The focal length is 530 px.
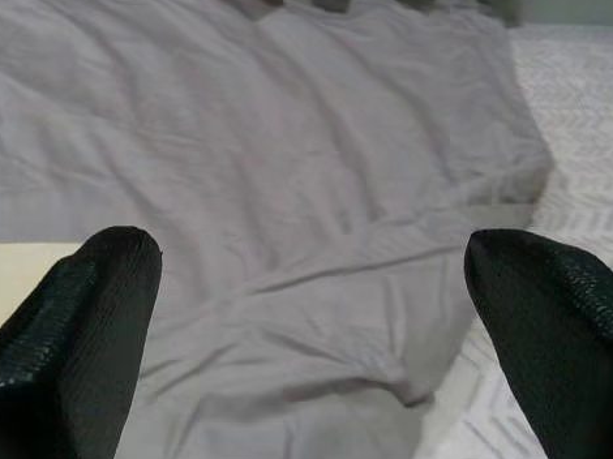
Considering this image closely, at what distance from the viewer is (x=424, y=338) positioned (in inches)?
14.74

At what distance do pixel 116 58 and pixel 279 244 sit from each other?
0.47 meters

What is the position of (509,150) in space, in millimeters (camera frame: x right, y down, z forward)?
(235, -92, 622)

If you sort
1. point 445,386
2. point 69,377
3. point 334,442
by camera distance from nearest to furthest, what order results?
point 69,377, point 334,442, point 445,386

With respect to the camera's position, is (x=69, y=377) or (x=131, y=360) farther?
(x=131, y=360)

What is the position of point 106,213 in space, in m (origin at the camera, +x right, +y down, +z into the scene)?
(-0.202, -0.016, 0.524)

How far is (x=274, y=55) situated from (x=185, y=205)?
14.19 inches

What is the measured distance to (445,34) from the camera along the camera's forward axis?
2.827ft

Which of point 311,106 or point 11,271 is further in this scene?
point 311,106

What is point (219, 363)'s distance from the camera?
1.136 ft

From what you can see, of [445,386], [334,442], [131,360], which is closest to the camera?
[131,360]

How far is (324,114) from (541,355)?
618mm

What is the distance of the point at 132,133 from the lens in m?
0.63

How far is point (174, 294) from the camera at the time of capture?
0.45 m

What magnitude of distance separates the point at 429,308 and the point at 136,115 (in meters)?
0.46

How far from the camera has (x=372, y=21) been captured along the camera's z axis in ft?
2.94

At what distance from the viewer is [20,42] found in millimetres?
792

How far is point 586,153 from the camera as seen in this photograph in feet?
2.18

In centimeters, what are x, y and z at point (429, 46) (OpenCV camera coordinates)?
(19.4, -29.0, 83.3)

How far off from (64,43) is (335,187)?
0.53 metres

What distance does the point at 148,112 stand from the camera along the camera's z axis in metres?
0.67

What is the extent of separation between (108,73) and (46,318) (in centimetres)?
75.5
